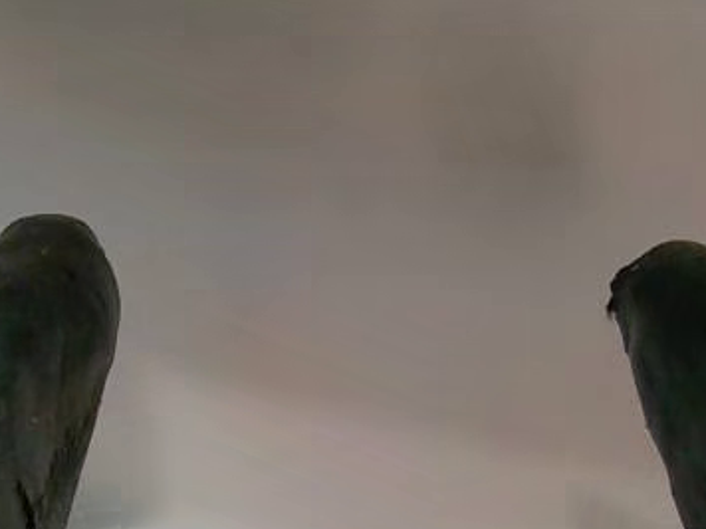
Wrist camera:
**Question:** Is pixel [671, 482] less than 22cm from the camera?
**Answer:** Yes

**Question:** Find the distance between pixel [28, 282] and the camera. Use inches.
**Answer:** 3.0in

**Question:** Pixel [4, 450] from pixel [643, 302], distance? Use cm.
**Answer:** 7.1cm

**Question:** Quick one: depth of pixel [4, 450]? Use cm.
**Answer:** 6.1cm

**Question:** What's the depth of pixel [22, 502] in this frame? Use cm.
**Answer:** 6.4cm

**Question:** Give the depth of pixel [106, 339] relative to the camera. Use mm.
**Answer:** 89mm

